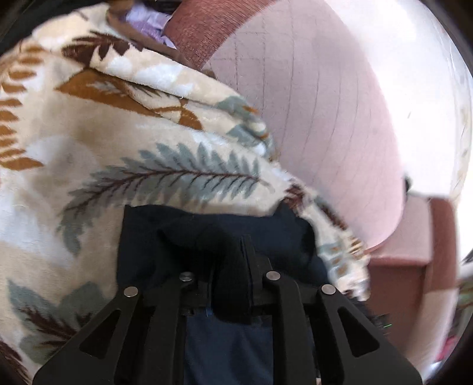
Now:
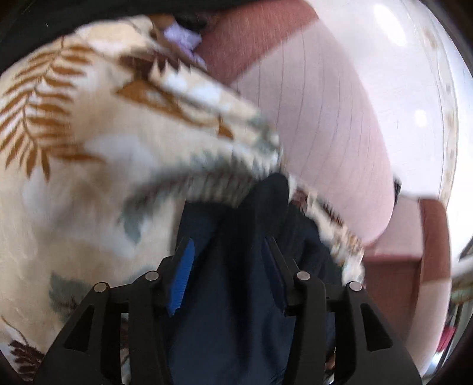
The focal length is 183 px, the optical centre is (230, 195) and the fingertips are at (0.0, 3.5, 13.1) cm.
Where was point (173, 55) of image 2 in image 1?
[126, 38]
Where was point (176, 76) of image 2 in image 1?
[120, 59]
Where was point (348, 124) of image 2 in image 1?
[352, 110]
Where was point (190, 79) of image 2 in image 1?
[138, 60]
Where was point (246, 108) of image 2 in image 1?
[215, 87]
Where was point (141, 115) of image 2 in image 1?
[84, 110]
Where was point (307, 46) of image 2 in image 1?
[293, 12]
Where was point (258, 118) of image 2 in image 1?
[233, 99]
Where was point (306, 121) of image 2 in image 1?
[299, 105]
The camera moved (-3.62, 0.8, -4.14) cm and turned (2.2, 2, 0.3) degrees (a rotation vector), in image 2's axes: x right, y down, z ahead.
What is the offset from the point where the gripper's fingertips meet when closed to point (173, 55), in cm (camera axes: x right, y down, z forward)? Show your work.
Match in image 1: (126, 38)
Lens distortion: too large to triangulate
Depth ≈ 13.0 cm
Right of the camera ≈ -5.5 cm
Down from the camera ≈ -13.4 cm
Offset = (right, down, depth) - fingertips = (-5.5, -13.4, 13.0) - (0.0, 3.5, 13.1) = (-5.5, -16.9, -0.1) cm
Between the fingers? no
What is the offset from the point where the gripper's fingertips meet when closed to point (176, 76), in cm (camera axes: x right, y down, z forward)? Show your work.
Match in image 1: (120, 59)
Lens distortion: too large to triangulate
Depth ≈ 14.0 cm
Right of the camera ≈ -5.2 cm
Down from the camera ≈ -11.2 cm
Offset = (right, down, depth) - fingertips = (-5.2, -11.2, 14.0) - (0.0, 3.5, 13.1) = (-5.2, -14.7, 0.9) cm
Between the fingers? no
